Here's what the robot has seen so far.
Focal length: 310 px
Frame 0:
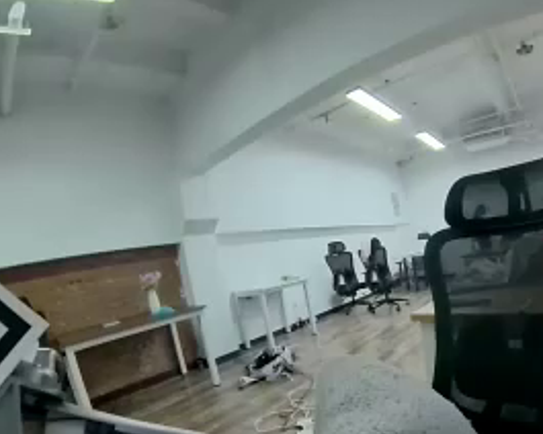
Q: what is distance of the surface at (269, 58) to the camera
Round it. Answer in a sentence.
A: The camera is separated from the surface at (269, 58) by 2.5 metres.
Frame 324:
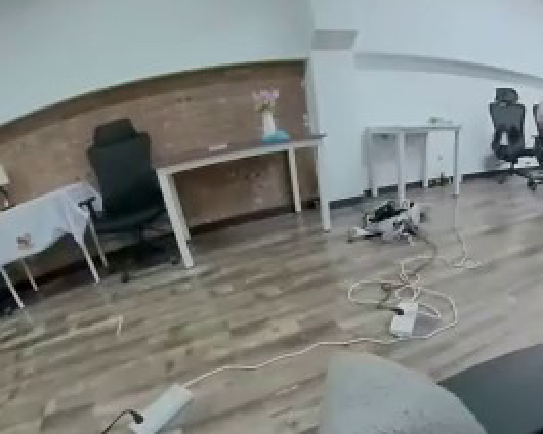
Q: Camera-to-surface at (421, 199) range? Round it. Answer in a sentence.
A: The distance from the camera to the surface at (421, 199) is 3.0 metres.
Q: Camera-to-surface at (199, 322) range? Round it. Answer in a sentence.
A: Relative to the camera, the surface at (199, 322) sits at a depth of 1.5 metres.
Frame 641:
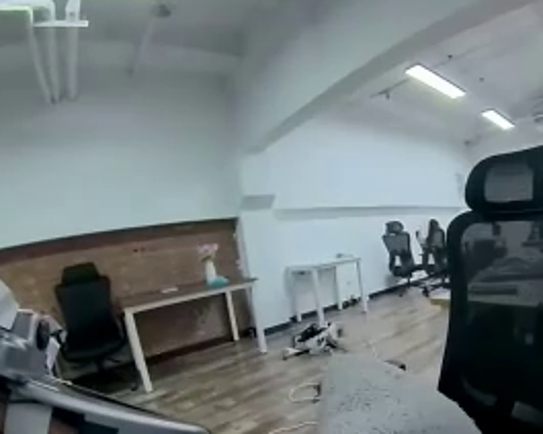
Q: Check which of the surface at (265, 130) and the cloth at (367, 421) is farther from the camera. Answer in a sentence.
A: Comparing how far the surface at (265, 130) and the cloth at (367, 421) are from the camera, the farther is the surface at (265, 130).
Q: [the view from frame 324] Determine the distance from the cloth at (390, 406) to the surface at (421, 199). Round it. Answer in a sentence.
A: Going straight from the cloth at (390, 406) to the surface at (421, 199) covers 3.3 metres.
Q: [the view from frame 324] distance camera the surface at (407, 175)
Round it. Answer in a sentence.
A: The camera sees the surface at (407, 175) at a depth of 3.4 metres.
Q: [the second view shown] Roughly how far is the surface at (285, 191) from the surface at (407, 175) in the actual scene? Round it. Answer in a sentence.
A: In the real scene, the surface at (285, 191) and the surface at (407, 175) are separated by 1.5 metres, point to point.
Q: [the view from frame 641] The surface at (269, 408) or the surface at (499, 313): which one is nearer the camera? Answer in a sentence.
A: Looking at the surface at (269, 408) and the surface at (499, 313), what sits nearer the lens is the surface at (499, 313).
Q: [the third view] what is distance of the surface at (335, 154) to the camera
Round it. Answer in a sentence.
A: The range from the camera to the surface at (335, 154) is 4.4 metres.
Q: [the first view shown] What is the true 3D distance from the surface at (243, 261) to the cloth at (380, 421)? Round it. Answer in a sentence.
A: Taking depth into account, the surface at (243, 261) and the cloth at (380, 421) are 3.9 metres apart.
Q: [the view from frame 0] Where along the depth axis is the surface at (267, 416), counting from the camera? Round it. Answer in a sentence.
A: Along the camera's viewing axis, the surface at (267, 416) is 1.8 metres out.
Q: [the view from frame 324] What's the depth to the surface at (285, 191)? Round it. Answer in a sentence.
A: By my estimate, the surface at (285, 191) is 3.1 metres from the camera.
